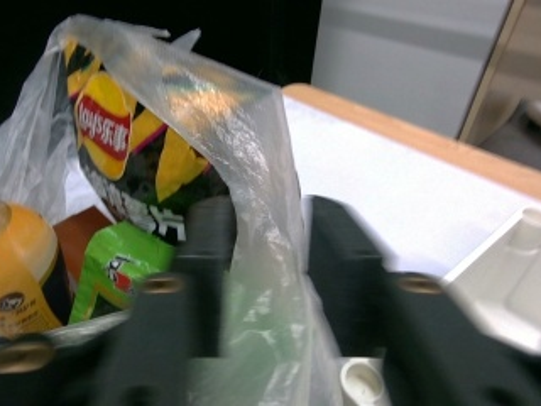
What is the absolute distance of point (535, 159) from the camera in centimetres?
150.8

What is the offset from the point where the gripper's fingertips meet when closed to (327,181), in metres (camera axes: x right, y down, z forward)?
(0.063, -0.030, 0.297)

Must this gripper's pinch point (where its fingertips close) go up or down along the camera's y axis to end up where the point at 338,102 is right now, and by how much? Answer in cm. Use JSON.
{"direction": "up", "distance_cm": 16.5}

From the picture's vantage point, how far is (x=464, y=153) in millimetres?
482

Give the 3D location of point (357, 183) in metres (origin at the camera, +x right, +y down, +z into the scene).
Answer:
(0.093, -0.021, 0.407)

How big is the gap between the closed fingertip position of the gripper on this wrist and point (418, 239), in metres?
0.269

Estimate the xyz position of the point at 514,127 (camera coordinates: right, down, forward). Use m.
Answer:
(1.058, -0.328, 1.695)

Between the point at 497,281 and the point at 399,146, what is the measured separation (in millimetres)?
231

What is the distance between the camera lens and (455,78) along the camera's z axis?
52.12 inches

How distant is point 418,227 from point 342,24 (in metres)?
1.364

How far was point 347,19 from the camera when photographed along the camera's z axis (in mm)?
1472

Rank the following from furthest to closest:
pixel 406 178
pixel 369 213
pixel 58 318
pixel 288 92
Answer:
pixel 288 92 > pixel 406 178 > pixel 369 213 > pixel 58 318

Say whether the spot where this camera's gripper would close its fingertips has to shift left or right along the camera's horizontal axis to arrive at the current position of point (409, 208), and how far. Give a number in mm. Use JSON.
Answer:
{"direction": "right", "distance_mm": 139}

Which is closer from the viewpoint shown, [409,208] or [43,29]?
[409,208]

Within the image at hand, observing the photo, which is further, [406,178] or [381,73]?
[381,73]

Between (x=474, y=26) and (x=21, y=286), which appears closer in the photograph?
(x=21, y=286)

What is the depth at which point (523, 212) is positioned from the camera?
0.253 meters

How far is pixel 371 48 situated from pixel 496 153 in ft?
2.131

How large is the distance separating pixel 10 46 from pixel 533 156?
1840 mm

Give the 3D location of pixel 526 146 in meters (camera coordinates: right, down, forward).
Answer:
(1.034, -0.230, 1.585)

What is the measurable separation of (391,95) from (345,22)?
1.119 ft

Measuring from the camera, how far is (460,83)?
4.336ft

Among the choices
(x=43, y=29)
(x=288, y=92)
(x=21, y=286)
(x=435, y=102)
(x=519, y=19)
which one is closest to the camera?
(x=21, y=286)

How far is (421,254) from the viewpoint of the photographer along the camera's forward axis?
329 millimetres

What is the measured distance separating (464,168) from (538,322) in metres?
0.219

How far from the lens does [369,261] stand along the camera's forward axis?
0.076 meters

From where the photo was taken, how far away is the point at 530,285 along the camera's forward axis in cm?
27.2
